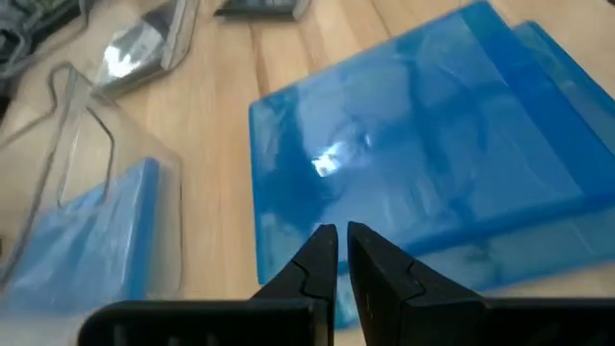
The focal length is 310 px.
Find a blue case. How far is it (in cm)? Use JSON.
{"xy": [430, 143], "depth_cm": 15.9}
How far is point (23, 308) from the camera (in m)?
0.231
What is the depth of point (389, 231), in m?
0.147
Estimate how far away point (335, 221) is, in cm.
16.0
